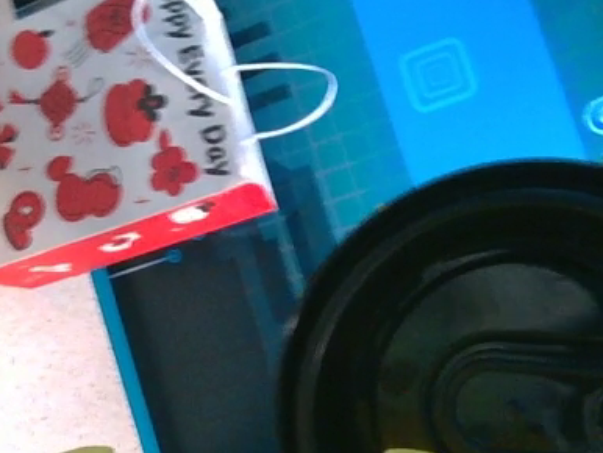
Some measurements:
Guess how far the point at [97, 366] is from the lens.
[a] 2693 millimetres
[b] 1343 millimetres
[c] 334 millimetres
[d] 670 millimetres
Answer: [d]
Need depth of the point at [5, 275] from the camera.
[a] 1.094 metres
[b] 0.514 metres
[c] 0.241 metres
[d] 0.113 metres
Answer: [b]
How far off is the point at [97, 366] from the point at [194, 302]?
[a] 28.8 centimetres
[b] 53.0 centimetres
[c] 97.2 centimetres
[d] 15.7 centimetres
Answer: [d]
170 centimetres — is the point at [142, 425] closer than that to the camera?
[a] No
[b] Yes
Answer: [b]
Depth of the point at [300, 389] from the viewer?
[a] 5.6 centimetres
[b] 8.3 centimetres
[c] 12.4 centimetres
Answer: [c]
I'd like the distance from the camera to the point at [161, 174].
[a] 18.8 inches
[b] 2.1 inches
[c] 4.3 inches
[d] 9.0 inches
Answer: [a]
